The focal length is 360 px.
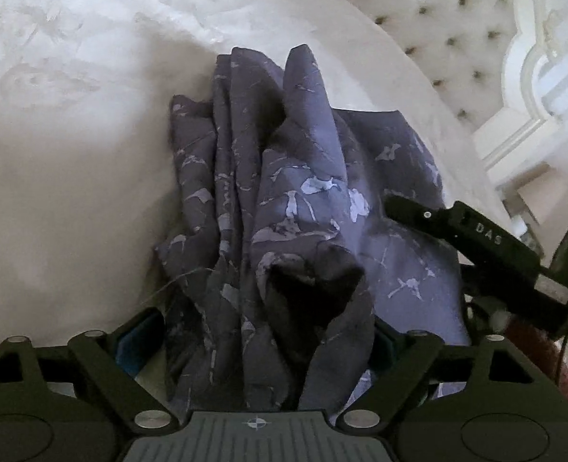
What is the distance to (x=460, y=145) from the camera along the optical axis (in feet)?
2.903

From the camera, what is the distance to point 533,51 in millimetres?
952

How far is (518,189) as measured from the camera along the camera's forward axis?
1327 millimetres

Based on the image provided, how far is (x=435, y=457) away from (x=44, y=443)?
0.227 feet

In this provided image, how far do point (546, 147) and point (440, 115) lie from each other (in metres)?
0.763

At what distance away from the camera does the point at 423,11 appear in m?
0.984

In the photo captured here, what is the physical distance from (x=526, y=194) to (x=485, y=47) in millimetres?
681

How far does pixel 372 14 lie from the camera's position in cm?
103.4

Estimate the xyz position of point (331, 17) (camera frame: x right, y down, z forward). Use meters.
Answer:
(0.122, -0.510, 0.733)

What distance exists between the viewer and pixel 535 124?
1.123 metres

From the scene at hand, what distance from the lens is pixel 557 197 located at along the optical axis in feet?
4.012

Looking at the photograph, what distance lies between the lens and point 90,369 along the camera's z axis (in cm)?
7.2

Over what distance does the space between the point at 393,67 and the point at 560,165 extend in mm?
1059

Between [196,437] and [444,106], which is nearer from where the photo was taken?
[196,437]

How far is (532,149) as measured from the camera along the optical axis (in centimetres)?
118.9

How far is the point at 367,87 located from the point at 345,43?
0.179 meters

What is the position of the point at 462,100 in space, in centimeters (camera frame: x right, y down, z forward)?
(67.9, -48.9, 114.7)

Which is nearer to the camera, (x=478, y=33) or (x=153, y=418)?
(x=153, y=418)

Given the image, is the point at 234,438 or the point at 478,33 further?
the point at 478,33

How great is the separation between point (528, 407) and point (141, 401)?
0.083 meters

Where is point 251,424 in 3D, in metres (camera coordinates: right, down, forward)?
(-0.006, 0.037, 0.061)
